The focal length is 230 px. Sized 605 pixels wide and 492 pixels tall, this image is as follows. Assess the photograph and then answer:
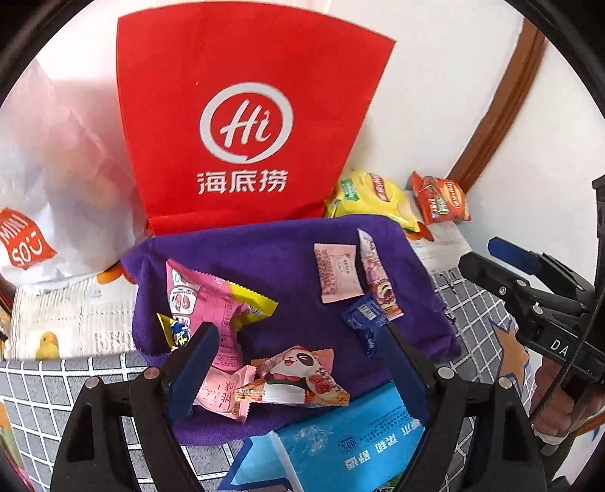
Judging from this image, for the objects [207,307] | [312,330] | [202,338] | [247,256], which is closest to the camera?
[202,338]

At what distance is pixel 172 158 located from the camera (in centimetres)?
17.9

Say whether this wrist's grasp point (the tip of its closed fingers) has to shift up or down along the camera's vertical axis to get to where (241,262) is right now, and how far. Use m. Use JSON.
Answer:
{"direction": "up", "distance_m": 0.035}

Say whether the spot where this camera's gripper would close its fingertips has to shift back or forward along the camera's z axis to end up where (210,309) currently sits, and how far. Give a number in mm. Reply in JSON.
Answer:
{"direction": "forward", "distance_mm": 32}

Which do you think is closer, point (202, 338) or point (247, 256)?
point (202, 338)

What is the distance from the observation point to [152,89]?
0.115 metres

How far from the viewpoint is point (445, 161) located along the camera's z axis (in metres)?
0.471

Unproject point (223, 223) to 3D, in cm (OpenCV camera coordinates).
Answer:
(-8.9, -4.7, 26.5)

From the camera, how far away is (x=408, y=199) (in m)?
0.475

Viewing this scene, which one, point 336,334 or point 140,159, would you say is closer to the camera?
point 140,159

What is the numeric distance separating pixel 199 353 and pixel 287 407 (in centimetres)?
12.3

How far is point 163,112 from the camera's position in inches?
5.38

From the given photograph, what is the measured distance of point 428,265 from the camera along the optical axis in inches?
13.91

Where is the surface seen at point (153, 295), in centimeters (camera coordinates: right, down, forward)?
(-14.4, 3.3, 19.8)

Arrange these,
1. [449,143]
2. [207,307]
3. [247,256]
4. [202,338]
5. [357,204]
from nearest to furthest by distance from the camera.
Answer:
[202,338] < [207,307] < [247,256] < [357,204] < [449,143]

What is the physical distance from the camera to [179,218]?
240 millimetres

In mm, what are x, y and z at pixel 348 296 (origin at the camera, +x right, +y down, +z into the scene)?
(59, 39, 264)

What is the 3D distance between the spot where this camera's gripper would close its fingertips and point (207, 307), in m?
0.074

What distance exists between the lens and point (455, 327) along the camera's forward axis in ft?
0.931

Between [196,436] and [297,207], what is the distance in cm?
26.3

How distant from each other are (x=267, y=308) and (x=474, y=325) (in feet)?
1.131

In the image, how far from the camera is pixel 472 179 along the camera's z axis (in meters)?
0.475

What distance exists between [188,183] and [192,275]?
9.6 centimetres

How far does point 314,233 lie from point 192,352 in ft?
0.769

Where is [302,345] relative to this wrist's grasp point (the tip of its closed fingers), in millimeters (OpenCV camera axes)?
(5, 50, 98)

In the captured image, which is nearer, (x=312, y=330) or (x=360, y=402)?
(x=360, y=402)

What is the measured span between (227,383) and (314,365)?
2.66 inches
